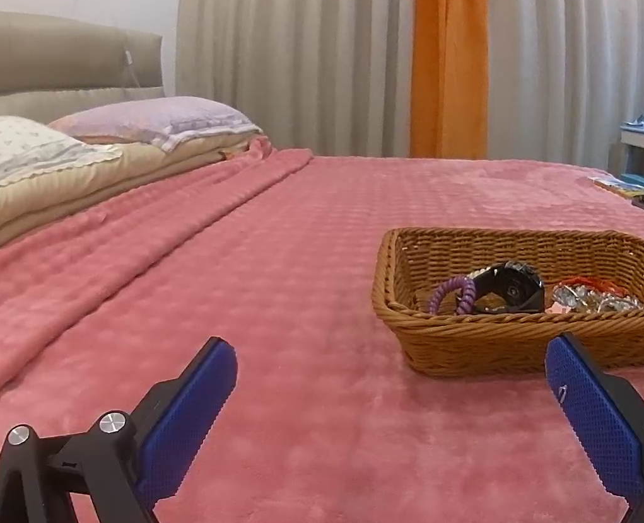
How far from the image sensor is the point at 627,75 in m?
1.520

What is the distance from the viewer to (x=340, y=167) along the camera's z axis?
3.912ft

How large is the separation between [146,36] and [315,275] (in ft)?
5.447

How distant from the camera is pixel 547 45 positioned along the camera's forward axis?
63.65 inches

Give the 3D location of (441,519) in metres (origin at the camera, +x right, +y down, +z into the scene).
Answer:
(0.051, 0.127, 0.152)

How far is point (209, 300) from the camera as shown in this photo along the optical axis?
38.6 centimetres

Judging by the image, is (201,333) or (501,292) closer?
(501,292)

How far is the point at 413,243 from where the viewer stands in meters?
0.381

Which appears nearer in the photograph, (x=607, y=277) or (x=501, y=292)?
(x=501, y=292)

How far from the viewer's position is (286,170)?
1.095m

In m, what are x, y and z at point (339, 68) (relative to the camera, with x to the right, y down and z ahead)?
(0.064, -1.010, 1.870)

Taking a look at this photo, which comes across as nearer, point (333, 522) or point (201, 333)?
point (333, 522)

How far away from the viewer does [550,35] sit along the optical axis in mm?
1586

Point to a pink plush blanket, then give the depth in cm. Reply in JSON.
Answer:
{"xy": [279, 319], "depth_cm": 35.1}

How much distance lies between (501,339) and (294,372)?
14.7cm

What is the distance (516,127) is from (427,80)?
564 mm

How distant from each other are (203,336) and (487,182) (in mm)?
857

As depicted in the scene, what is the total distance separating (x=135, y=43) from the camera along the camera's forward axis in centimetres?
137.3
